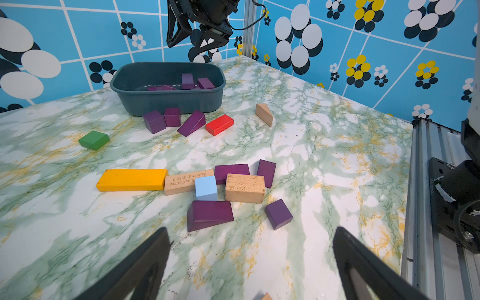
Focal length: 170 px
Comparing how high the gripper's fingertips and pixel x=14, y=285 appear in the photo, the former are higher.
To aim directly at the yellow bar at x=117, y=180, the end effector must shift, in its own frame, down.
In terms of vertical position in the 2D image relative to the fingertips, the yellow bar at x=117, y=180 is further up.
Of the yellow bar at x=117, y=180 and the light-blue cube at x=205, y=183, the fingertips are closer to the light-blue cube.
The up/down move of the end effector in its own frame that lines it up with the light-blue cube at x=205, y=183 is 0.079 m down.
